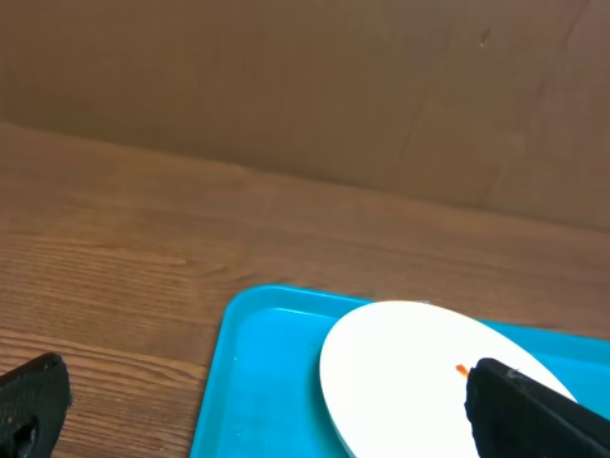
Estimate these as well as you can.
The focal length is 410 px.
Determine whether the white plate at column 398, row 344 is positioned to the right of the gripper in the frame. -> yes
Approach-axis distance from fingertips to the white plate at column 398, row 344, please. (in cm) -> approx. 19 centimeters
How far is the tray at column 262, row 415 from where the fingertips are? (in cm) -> approx. 20 centimeters
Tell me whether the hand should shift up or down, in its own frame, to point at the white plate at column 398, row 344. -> down
